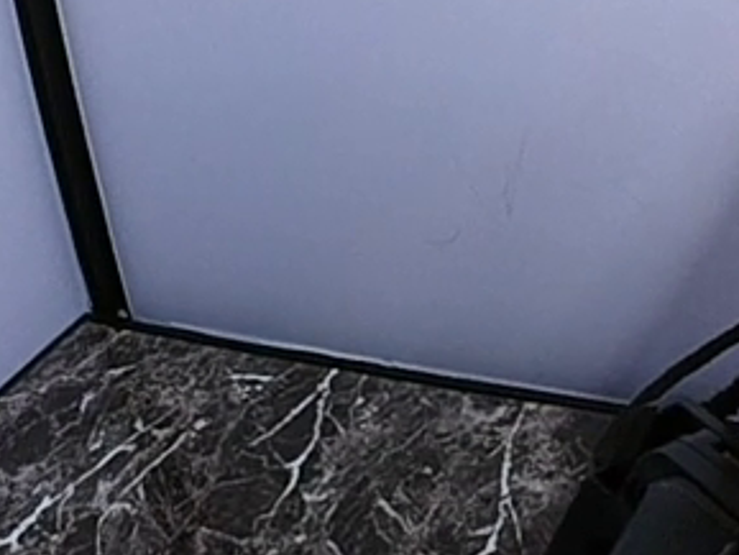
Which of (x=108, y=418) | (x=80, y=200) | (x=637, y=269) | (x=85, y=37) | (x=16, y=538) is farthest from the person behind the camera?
(x=80, y=200)

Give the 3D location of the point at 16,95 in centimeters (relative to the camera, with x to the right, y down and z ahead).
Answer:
(-34.8, -18.0, 80.8)

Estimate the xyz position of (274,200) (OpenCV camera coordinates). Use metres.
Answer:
(-0.088, -0.072, 0.816)

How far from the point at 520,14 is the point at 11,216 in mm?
524

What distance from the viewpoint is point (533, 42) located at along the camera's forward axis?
2.092 ft

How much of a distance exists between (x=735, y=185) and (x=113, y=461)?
0.539 m

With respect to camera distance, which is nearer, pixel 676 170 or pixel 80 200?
pixel 676 170

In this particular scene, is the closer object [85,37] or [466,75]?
[466,75]

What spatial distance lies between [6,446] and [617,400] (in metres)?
0.547

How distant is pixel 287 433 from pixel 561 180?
299 mm

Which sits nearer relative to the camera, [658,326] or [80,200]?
[658,326]

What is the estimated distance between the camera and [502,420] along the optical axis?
2.262 feet

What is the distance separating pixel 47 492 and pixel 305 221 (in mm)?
338

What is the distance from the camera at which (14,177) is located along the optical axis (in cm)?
82.2

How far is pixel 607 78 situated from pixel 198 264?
18.41 inches

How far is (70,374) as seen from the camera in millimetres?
807

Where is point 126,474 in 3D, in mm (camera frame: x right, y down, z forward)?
(-196, 158, 677)

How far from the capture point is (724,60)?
1.905ft

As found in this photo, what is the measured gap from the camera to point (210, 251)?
34.88 inches

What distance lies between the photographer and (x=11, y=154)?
2.663 feet

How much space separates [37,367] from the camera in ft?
2.705

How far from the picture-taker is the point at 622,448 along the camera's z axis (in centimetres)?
18.1

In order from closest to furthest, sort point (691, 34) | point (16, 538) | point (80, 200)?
1. point (691, 34)
2. point (16, 538)
3. point (80, 200)
